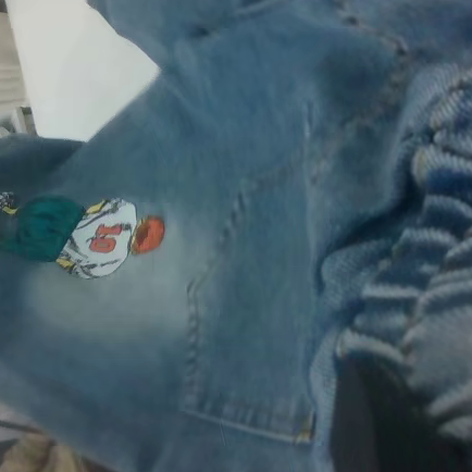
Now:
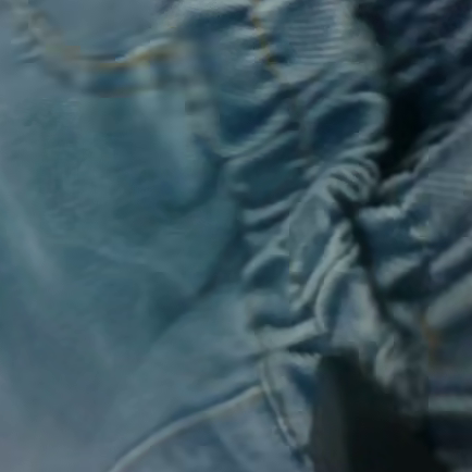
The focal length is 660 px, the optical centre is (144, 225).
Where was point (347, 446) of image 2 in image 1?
on the gripper
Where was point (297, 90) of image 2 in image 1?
out of view
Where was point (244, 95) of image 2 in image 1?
out of view
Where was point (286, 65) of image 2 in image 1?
out of view
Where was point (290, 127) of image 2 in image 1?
out of view
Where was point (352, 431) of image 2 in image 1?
on the gripper
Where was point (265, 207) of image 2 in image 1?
out of view
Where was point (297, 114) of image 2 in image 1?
out of view
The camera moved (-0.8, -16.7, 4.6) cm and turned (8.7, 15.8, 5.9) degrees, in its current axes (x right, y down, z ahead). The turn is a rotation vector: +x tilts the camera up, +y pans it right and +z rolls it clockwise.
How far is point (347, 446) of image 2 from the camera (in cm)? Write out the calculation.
Same point in image 1: it moves with the camera, so can't triangulate
Depth ≈ 9.2 cm
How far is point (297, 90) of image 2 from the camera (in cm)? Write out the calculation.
Same point in image 1: out of view, so can't triangulate
Depth ≈ 13.8 cm
